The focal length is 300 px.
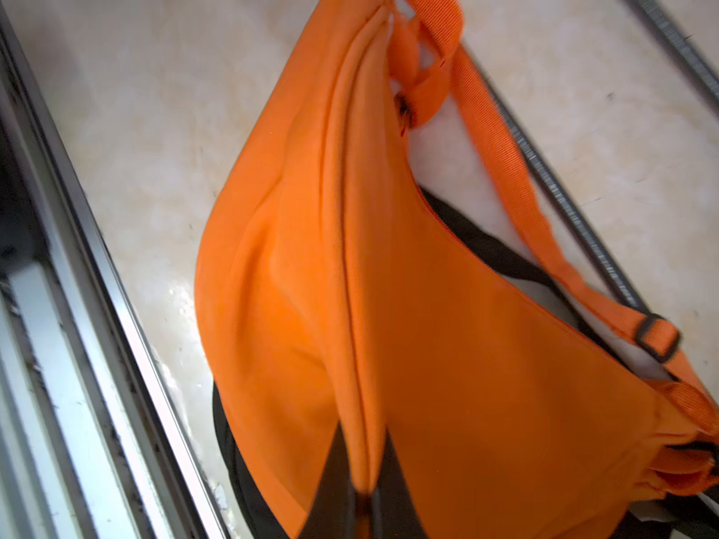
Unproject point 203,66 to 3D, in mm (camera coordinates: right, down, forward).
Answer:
(-132, -159, 247)

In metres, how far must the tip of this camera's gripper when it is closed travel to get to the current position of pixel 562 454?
0.145

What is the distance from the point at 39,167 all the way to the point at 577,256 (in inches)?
16.48

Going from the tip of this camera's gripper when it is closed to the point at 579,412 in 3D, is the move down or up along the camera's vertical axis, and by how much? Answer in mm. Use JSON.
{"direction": "down", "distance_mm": 28}

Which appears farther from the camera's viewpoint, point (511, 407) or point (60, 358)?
point (60, 358)

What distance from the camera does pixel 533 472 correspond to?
166mm

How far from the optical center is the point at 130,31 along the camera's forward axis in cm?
24.7

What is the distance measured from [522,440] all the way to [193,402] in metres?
0.205

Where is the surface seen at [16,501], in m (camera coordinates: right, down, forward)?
(-0.213, 0.134, 0.181)

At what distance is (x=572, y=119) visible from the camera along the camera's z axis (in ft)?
0.886

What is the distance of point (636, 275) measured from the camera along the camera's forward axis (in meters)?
0.248

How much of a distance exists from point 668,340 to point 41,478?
1.324ft

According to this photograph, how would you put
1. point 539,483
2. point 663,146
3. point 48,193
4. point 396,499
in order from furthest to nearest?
point 663,146
point 48,193
point 539,483
point 396,499

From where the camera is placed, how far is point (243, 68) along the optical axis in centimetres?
25.0

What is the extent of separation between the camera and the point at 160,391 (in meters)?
0.203

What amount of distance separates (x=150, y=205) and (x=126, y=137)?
0.059 meters

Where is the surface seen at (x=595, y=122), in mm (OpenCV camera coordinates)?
(207, -121, 272)

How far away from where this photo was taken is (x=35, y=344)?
0.199 metres

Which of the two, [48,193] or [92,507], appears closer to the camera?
[92,507]

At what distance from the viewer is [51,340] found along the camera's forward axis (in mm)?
200

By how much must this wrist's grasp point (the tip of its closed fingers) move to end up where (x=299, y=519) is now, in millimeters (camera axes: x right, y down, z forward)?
(-29, 71, 61)

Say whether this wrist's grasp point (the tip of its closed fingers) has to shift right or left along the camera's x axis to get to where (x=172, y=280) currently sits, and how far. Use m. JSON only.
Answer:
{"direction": "left", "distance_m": 0.134}

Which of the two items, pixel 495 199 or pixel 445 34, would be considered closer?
pixel 445 34

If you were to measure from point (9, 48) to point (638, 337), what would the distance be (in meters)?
0.514

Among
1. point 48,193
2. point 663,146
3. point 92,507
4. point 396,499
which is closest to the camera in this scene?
point 396,499

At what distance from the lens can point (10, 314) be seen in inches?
7.95

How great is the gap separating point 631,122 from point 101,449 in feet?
1.566
